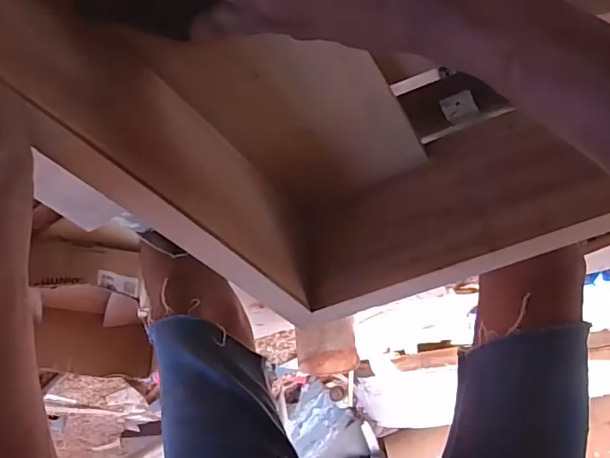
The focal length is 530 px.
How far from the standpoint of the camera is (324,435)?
2.34 metres

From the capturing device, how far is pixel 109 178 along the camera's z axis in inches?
8.48

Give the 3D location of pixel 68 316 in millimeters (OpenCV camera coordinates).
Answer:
(-531, 184, 1087)

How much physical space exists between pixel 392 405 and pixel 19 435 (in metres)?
2.19

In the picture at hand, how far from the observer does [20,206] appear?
0.17 metres

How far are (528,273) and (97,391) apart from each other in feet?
5.47

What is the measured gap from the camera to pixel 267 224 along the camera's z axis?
321 millimetres

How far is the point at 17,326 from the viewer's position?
174mm

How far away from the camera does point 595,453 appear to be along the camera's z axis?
2371 mm

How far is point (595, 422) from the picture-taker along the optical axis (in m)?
2.55

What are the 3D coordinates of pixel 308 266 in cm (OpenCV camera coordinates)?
(0.2, 2.5, 35.5)

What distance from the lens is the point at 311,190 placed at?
0.35 meters

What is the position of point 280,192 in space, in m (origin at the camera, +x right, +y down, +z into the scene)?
(-0.016, -0.025, 0.349)

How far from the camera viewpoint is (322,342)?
121.2cm
